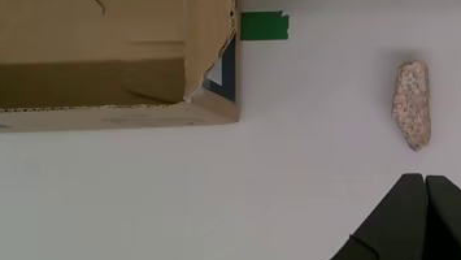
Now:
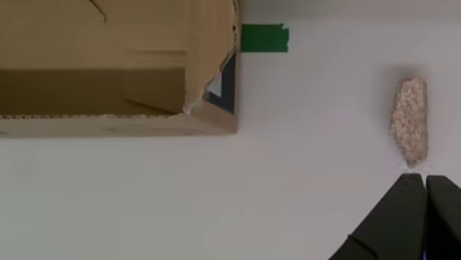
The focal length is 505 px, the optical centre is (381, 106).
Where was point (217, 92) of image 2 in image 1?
[218, 81]
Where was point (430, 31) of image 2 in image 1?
[430, 15]
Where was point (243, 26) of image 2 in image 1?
[242, 14]
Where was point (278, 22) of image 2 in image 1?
[278, 9]
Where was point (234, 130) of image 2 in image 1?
[236, 119]
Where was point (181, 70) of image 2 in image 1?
[180, 60]
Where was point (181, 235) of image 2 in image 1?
[186, 225]
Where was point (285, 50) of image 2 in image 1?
[285, 37]
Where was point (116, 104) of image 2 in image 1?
[117, 96]
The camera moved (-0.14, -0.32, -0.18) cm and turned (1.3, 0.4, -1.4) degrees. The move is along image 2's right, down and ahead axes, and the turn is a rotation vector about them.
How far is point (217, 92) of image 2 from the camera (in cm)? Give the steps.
Match in image 1: (218, 81)
Lens distortion: small
Corrected for the turn = (218, 81) rotated by (-1.3, -0.4, 1.4) degrees = (215, 88)
Shift in y = 88 - 92 = -4 px, too small to triangulate
Depth by eye ~ 37.1 cm
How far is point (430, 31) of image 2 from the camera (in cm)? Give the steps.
Match in image 1: (430, 15)
Lens distortion: small
Corrected for the turn = (430, 15) rotated by (-1.3, -0.4, 1.4) degrees = (428, 28)
Shift in y = 28 - 31 = -3 px, too small to triangulate
Depth by eye ~ 44.0 cm
